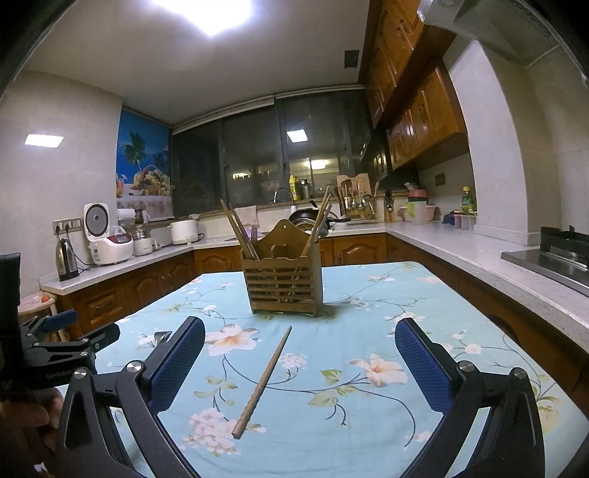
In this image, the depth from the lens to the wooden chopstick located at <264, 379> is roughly 24.6 centimeters.
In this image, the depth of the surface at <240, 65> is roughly 139.3 centimeters.
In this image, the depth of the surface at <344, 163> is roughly 200.1 centimeters.
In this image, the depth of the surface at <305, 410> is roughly 19.0 centimeters.
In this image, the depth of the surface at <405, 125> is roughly 130.2 centimeters.
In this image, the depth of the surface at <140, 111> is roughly 157.9 centimeters.
